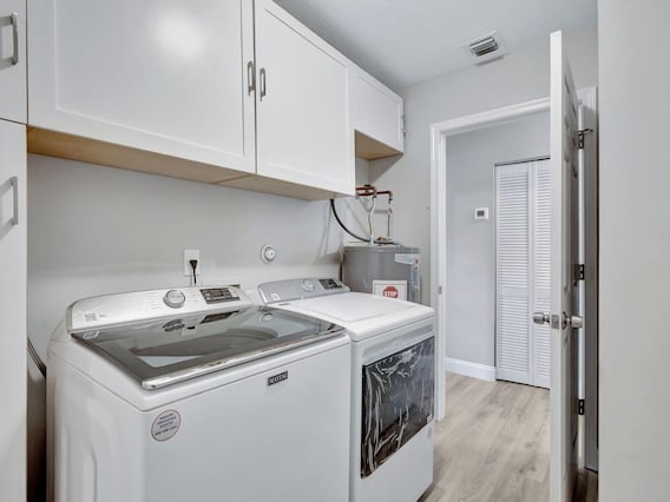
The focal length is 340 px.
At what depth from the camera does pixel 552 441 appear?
1337 millimetres

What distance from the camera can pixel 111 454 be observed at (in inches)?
29.1

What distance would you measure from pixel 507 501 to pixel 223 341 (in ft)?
5.55

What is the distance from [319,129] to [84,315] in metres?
1.34

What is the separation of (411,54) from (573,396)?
2239mm

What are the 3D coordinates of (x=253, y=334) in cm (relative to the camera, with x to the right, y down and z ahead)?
(-28, 28, 114)

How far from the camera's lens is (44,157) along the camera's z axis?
3.94 ft

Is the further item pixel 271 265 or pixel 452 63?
pixel 452 63

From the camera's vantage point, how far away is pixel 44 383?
3.99 ft

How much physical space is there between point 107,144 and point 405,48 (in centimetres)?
185

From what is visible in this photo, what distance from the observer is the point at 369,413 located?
133cm

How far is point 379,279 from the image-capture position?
2175 mm

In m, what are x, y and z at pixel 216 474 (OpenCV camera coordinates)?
(-0.29, 0.54, 0.81)

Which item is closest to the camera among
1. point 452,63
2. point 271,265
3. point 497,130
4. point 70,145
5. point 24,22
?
point 24,22

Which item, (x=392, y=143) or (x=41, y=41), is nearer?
(x=41, y=41)

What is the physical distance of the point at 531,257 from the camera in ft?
10.0

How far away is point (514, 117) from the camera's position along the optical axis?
224 centimetres

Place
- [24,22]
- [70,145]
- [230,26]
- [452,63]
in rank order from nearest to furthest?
[24,22]
[70,145]
[230,26]
[452,63]

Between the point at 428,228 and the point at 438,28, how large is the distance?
1.26m

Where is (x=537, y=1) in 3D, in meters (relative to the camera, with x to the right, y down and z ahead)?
(1.05, -1.29, 1.76)

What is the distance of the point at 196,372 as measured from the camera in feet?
2.63

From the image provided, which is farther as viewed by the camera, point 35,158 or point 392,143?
point 392,143

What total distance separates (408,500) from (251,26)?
7.38ft
